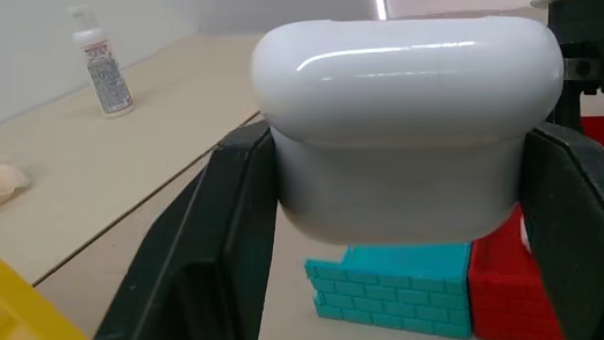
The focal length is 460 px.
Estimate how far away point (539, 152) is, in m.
0.085
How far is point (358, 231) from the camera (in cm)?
9.3
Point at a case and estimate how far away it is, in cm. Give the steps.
Location: (405, 124)
Edge pixels: (272, 134), (533, 128)
Size in the image = √((533 - 272)² + (134 - 128)²) = 261 px
Actual size ≈ 4.7 cm
Depth = focal length × actual size / size in the image = 460 × 4.7 / 261 = 8.3 cm
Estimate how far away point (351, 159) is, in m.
0.086
